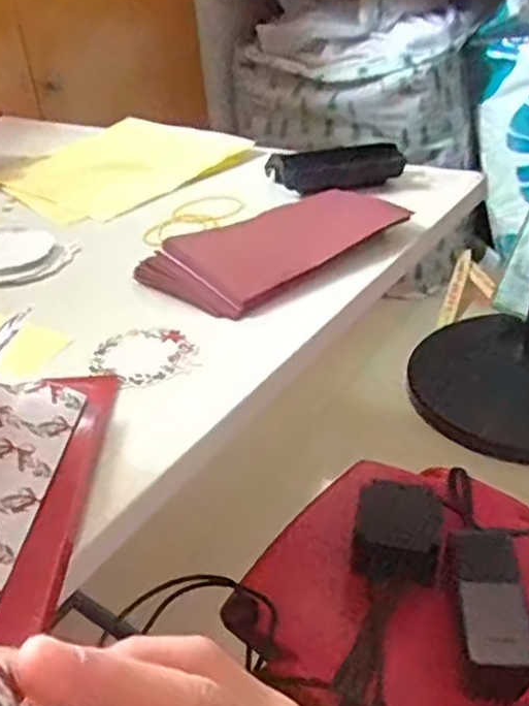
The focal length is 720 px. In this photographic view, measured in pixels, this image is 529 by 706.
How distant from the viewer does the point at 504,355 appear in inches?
49.42

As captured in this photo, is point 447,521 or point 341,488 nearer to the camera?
point 447,521

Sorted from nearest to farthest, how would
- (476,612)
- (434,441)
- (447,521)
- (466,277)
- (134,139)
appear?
(476,612) < (447,521) < (134,139) < (434,441) < (466,277)

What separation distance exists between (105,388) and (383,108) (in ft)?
3.786

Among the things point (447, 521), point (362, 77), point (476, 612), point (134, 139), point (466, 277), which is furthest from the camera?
point (466, 277)

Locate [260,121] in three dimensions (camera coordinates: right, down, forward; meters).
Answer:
(-0.011, -0.500, 1.604)

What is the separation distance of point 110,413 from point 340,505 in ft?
1.249

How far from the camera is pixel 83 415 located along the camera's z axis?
385mm

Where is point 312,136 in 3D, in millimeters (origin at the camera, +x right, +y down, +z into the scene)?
(96, -435, 1498)

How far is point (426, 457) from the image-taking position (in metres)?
1.146

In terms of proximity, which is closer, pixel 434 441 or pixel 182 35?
pixel 434 441

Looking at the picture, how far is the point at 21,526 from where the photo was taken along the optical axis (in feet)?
1.036

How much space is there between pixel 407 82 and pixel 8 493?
1.255 m

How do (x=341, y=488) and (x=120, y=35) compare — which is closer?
(x=341, y=488)

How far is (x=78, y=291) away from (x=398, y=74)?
1023mm

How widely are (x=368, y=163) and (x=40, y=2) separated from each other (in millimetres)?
989

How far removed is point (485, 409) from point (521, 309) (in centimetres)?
21.9

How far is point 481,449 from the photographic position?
116.4 cm

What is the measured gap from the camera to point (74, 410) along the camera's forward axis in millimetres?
382

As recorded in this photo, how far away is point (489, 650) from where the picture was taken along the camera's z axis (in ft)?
1.751

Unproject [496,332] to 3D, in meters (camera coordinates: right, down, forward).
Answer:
(0.401, -0.032, 1.278)

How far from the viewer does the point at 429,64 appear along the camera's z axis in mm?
1384

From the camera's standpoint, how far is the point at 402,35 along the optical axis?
1436 mm
